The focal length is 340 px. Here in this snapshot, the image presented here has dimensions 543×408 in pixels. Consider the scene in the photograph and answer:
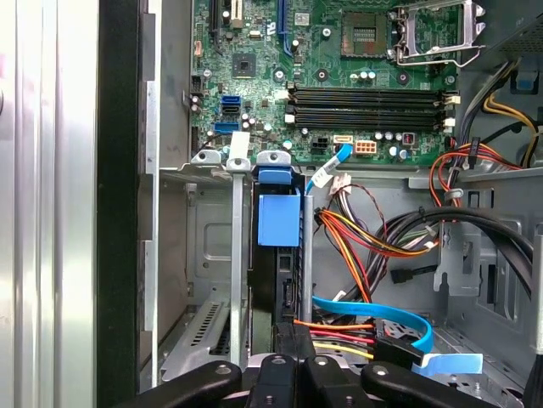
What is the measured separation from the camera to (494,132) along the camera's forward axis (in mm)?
317

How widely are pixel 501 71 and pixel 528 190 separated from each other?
13.5cm

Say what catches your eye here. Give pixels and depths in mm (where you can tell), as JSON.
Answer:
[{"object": "disk", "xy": [279, 219], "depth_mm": 170}, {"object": "blue flat cable", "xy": [373, 310]}]

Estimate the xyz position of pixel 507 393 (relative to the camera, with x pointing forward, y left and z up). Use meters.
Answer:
(0.195, -0.138, -0.108)

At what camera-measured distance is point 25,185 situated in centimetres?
15.1

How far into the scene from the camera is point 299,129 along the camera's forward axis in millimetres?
306

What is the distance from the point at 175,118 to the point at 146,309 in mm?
167

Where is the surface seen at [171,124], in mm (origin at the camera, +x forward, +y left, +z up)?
(267, 80, 67)

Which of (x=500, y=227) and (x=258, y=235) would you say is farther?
(x=500, y=227)

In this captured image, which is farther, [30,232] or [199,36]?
[199,36]

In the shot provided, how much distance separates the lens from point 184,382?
0.318ft

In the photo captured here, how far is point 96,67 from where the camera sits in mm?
151

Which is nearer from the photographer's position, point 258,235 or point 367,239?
point 258,235

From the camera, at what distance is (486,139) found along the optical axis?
0.314 meters

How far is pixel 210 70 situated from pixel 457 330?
1.063ft

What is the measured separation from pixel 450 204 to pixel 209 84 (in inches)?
9.47

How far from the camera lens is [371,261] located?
266 mm

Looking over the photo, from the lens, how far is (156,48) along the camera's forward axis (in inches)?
6.22
